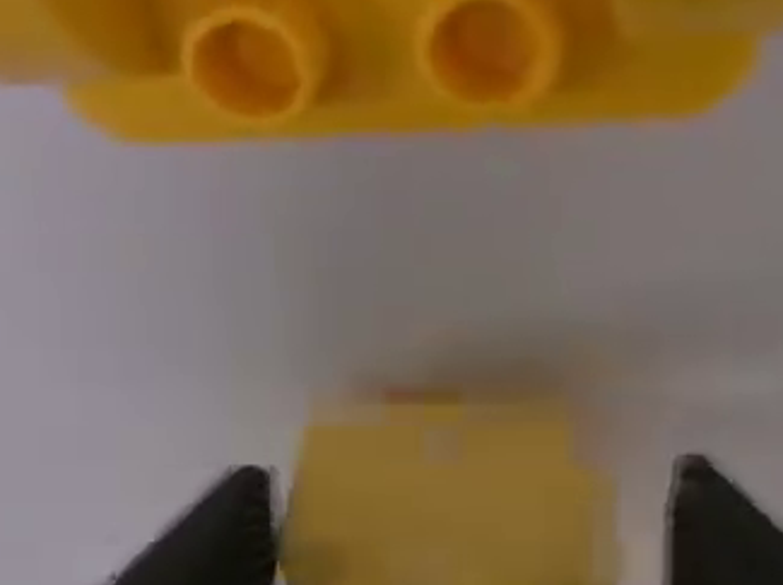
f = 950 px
Operator: how much do we shift the wrist sideways to center the fingers on the small yellow block seen at (x=451, y=566)
Robot: left by 2 millimeters
Operator: I want to know how far the small yellow block seen at (x=451, y=566) is from the camera.
Robot: 83 millimeters
